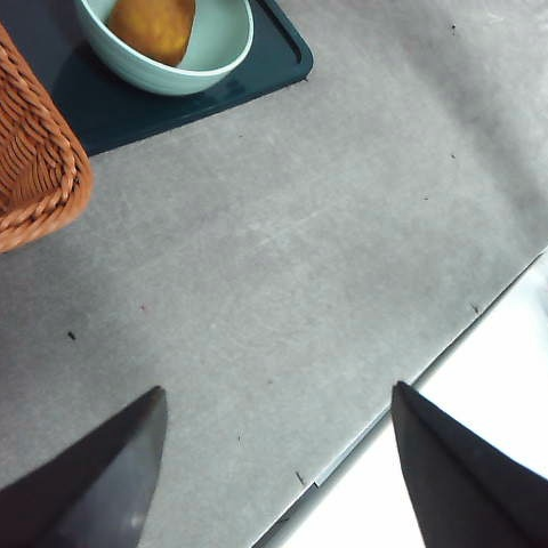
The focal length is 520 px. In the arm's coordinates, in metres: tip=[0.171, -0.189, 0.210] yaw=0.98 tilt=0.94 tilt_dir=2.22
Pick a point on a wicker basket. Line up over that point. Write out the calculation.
Wicker basket: pixel (0, 174)
Going straight down, the gripper lands at: (141, 493)
Offset right in the image ≈ -0.103 m
Offset up in the image ≈ 0.156 m
Image right, in the arm's axes = (cos(yaw), sin(yaw)) = (cos(0.98), sin(0.98)) = (0.557, 0.830)
Image up, in the arm's axes = (-sin(yaw), cos(yaw)) = (-0.830, 0.557)
Move = offset right × image right + offset up × image up = -0.103 × (0.557, 0.830) + 0.156 × (-0.830, 0.557) = (-0.187, 0.001) m
New position = tip + move = (0.171, -0.189) + (-0.187, 0.001) = (-0.016, -0.188) m
Distance to move = √((-0.187)² + 0.001²) = 0.187 m
Lined up already (within 0.02 m)? 0.187 ≥ 0.02, so no
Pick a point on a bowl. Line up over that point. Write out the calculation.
Bowl: pixel (220, 40)
Going straight down, the gripper lands at: (141, 493)
Offset right in the image ≈ 0.010 m
Offset up in the image ≈ 0.303 m
Image right, in the arm's axes = (cos(yaw), sin(yaw)) = (cos(0.98), sin(0.98)) = (0.557, 0.830)
Image up, in the arm's axes = (-sin(yaw), cos(yaw)) = (-0.830, 0.557)
Move = offset right × image right + offset up × image up = 0.010 × (0.557, 0.830) + 0.303 × (-0.830, 0.557) = (-0.246, 0.177) m
New position = tip + move = (0.171, -0.189) + (-0.246, 0.177) = (-0.075, -0.012) m
Distance to move = √((-0.246)² + 0.177²) = 0.303 m
Lined up already (within 0.02 m)? 0.303 ≥ 0.02, so no
